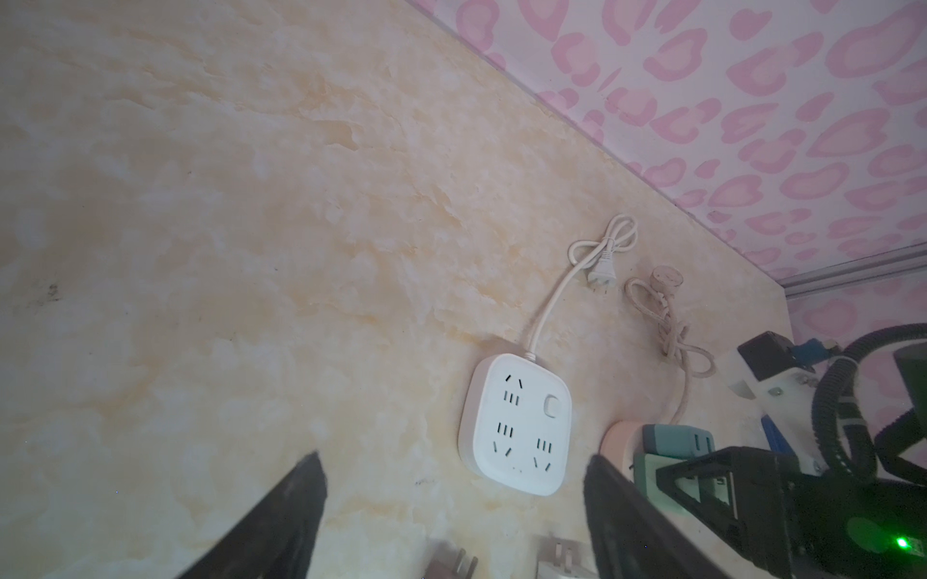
What is the vector from the point where the gripper's fingertips close together to the plug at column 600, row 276? Camera axes: x right, y down, z forward. Unit: centimetres.
Answer: (18.1, -6.6, 29.7)
how far away is the white square power strip from the gripper's fingertips in x, y and z? use centimetres and camera axes x right, y down, z forward, measuring from the fingertips.
Answer: (5.3, 6.6, 17.6)
